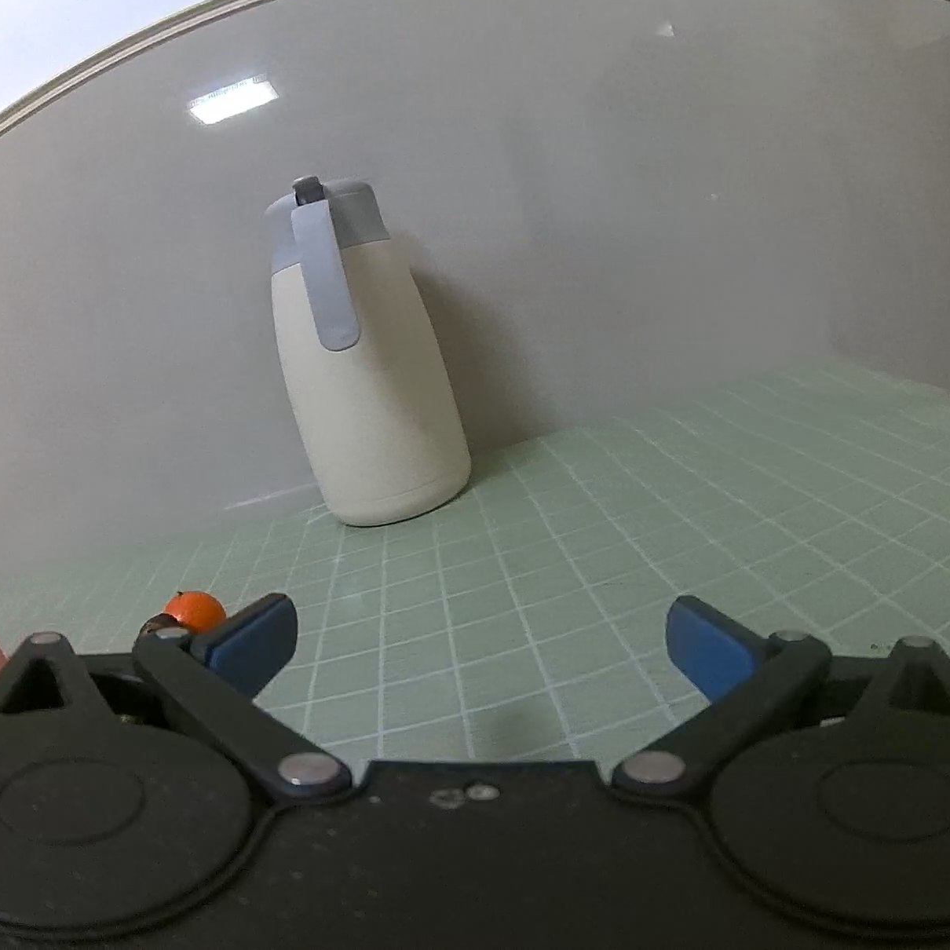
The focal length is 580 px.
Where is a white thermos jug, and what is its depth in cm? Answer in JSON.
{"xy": [338, 296], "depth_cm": 34.6}
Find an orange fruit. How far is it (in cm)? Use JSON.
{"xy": [199, 611], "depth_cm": 30.1}
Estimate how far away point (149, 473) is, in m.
0.532
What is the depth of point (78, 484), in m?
0.525
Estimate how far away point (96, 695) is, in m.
0.063
